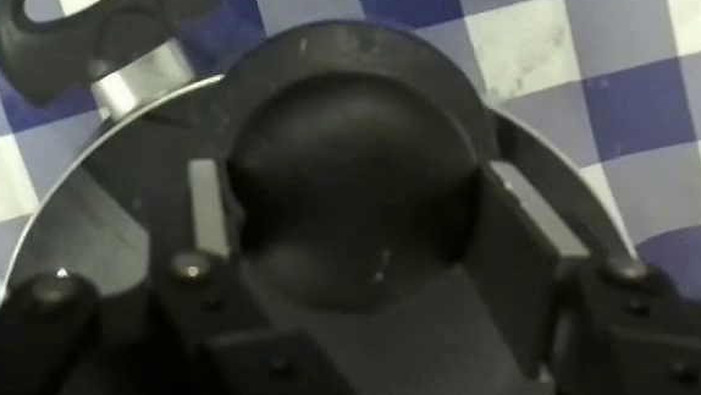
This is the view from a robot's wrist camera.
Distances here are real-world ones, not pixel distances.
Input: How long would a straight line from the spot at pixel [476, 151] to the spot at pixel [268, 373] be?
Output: 0.084 metres
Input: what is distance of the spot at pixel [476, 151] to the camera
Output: Around 0.172 metres.
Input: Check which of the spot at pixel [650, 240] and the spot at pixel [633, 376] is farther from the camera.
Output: It would be the spot at pixel [650, 240].
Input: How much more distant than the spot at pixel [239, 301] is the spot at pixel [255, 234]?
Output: by 0.044 metres
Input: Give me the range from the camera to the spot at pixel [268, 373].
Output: Approximately 0.099 metres.
